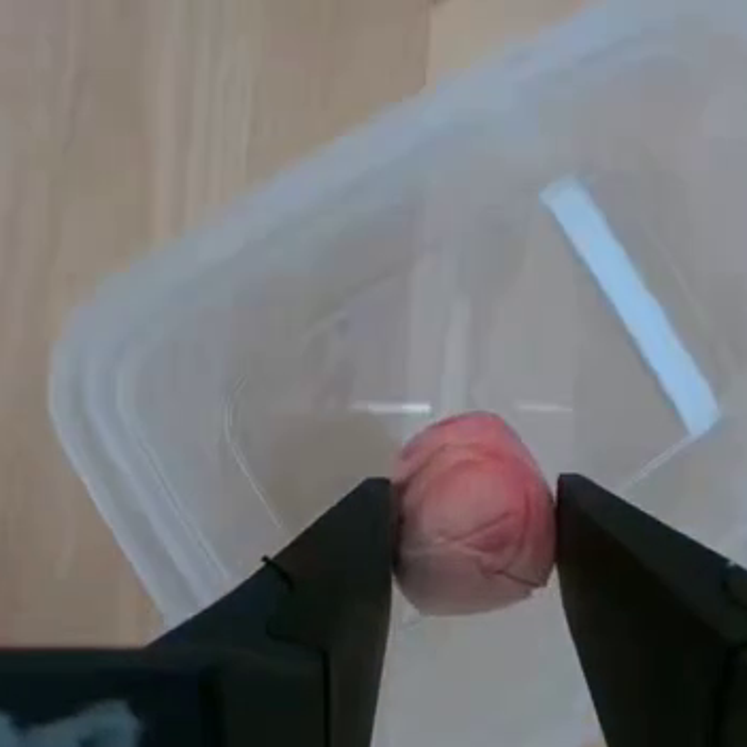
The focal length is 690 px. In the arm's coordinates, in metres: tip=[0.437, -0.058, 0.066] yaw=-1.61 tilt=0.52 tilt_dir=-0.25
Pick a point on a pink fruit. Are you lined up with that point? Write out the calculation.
Pink fruit: pixel (475, 499)
Where the gripper would land: (471, 503)
Gap right in the image: about -0.002 m
Gap up in the image: about 0.001 m
Image right, in the arm's axes = (cos(yaw), sin(yaw)) = (cos(-1.61), sin(-1.61)) = (-0.039, -0.999)
Image up, in the arm's axes = (-sin(yaw), cos(yaw)) = (0.999, -0.039)
Move = gap right * image right + gap up * image up = -0.002 * (-0.039, -0.999) + 0.001 * (0.999, -0.039) = (0.001, 0.002) m
Target = tip + move = (0.437, -0.058) + (0.001, 0.002) = (0.438, -0.056) m
Distance to move = sqrt(0.001^2 + 0.002^2) = 0.002 m
Lined up (within 0.02 m)? 0.002 < 0.02, so yes
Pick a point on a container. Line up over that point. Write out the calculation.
Container: pixel (599, 252)
Where the gripper would land: (471, 503)
Gap right in the image: about 0.052 m
Gap up in the image: about 0.068 m
Image right, in the arm's axes = (cos(yaw), sin(yaw)) = (cos(-1.61), sin(-1.61)) = (-0.039, -0.999)
Image up, in the arm's axes = (-sin(yaw), cos(yaw)) = (0.999, -0.039)
Move = gap right * image right + gap up * image up = 0.052 * (-0.039, -0.999) + 0.068 * (0.999, -0.039) = (0.066, -0.055) m
Target = tip + move = (0.437, -0.058) + (0.066, -0.055) = (0.503, -0.113) m
Distance to move = sqrt(0.066^2 + (-0.055)^2) = 0.086 m
Already lined up (within 0.02 m)? 0.086 >= 0.02, so no
